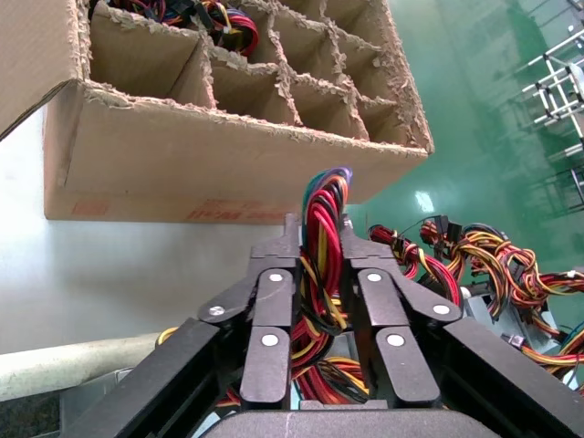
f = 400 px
Now find how far the spot at (536, 213) is from the spot at (581, 229). [m]
=> approximately 0.71 m
Estimate depth: the spot at (536, 213). [m]
=> approximately 3.12 m
Which is more close to camera, the spot at (581, 229) or the spot at (534, 238)?
=> the spot at (534, 238)
Can you tell how far the spot at (135, 47) is from the camera? [m]
=> approximately 0.35 m
Depth of the spot at (559, 104) from the viewer? [m]
=> approximately 3.60 m
How far does the spot at (52, 168) lie from the point of view of this shot? [m]
=> approximately 0.38 m
How far is the spot at (52, 168) to the spot at (534, 238)? [m]
=> approximately 3.32 m
